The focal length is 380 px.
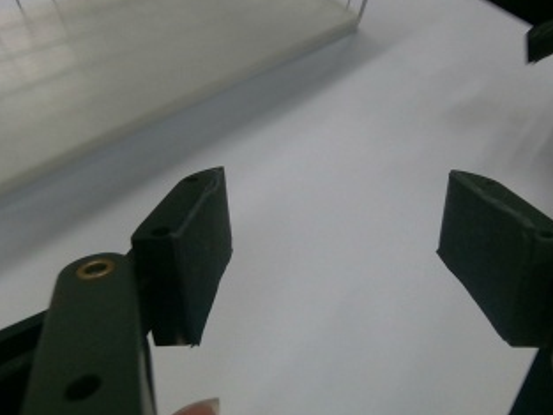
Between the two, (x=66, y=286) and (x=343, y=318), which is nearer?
(x=66, y=286)

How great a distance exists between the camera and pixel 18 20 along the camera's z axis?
0.316 m

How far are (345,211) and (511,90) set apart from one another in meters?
0.266

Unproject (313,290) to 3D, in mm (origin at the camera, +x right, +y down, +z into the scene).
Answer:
(23, 51, 234)

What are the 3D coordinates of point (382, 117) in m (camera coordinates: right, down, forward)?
(0.095, -0.080, 0.334)

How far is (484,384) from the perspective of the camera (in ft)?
0.699

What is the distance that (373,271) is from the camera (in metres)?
0.247

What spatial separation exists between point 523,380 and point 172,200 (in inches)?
9.35

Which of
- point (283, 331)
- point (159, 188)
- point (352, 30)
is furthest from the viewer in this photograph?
point (352, 30)

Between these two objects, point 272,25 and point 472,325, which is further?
point 272,25

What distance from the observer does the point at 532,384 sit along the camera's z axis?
21.3cm

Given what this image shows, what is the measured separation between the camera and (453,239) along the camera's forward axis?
10.2 cm

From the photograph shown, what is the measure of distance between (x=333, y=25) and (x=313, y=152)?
0.162 m

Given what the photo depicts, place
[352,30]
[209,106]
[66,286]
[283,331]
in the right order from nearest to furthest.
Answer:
[66,286] < [283,331] < [209,106] < [352,30]

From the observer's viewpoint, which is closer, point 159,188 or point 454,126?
point 159,188

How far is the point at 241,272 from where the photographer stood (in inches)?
9.24

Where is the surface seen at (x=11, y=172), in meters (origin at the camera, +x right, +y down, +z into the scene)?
(-0.155, -0.021, 0.239)

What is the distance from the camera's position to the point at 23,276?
21.8cm

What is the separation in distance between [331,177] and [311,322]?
0.368 feet

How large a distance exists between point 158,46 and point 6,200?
6.38 inches

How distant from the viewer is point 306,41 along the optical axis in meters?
0.357

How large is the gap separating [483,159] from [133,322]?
13.23 inches

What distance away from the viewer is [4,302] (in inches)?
8.23
